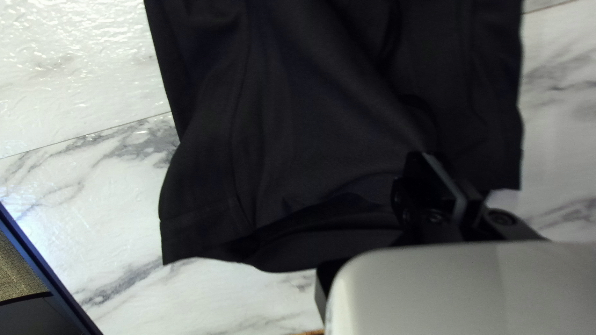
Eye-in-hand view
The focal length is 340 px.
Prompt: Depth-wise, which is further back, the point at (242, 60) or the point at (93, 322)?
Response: point at (93, 322)

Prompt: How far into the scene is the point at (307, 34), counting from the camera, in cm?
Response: 21

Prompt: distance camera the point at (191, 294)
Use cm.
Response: 34

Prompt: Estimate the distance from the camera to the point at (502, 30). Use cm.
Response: 23

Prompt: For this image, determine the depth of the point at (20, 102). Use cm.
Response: 25

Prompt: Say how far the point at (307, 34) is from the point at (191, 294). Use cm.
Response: 27

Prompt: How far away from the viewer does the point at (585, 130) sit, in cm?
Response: 28

